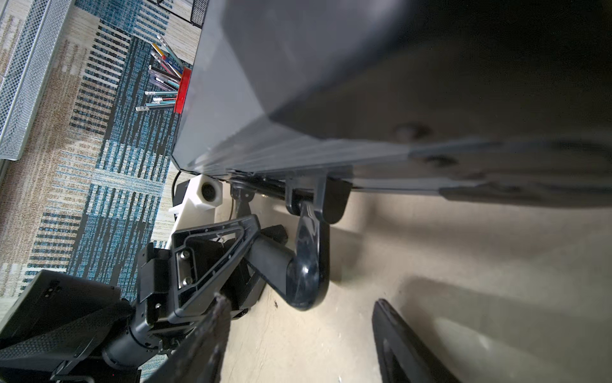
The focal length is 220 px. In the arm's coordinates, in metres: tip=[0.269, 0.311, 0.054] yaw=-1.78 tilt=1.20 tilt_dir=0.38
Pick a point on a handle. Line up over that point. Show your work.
Handle: at (306, 265)
Going straight down, the gripper lands at: (367, 309)
Gap right in the image ≈ -0.008 m
Gap up in the image ≈ 0.021 m
Image right, in the arm's axes = (cos(yaw), sin(yaw)) = (cos(-1.78), sin(-1.78)) = (-0.208, -0.978)
Image up, in the arm's axes = (-sin(yaw), cos(yaw)) = (0.978, -0.208)
Move = gap right * image right + gap up * image up = -0.008 * (-0.208, -0.978) + 0.021 * (0.978, -0.208) = (0.022, 0.003) m
Target = tip + move = (0.269, 0.311) + (0.022, 0.003) = (0.291, 0.314) m
Length of the move = sqrt(0.022^2 + 0.003^2) = 0.022 m
Lined up to begin with (within 0.02 m)? 0.022 >= 0.02, so no
